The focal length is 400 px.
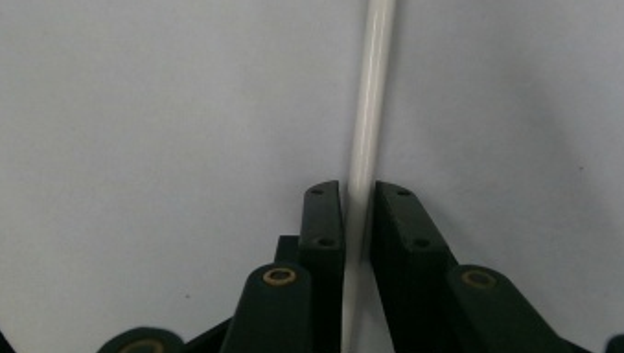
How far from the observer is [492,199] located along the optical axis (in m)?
0.102

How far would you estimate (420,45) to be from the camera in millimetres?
101

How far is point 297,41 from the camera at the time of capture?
102 millimetres

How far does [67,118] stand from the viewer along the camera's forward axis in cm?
10.5

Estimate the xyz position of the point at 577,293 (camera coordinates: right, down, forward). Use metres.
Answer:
(0.069, 0.031, 0.103)

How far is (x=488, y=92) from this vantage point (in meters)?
0.101

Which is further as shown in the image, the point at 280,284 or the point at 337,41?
the point at 337,41

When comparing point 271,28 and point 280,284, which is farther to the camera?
point 271,28

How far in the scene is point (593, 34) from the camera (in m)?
0.099

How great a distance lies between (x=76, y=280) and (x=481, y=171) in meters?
0.111

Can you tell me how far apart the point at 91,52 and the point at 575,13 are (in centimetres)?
12.3

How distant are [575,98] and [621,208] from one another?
0.101 ft

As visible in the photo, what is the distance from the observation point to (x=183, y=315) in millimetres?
107

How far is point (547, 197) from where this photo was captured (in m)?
0.102

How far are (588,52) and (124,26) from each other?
0.386 feet

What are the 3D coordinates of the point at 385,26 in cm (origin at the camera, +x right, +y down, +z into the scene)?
(1.8, -3.7, 10.0)

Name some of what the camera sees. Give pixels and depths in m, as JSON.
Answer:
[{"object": "white chopstick", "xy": [374, 81], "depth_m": 0.101}, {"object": "white table", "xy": [111, 102], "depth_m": 0.105}]
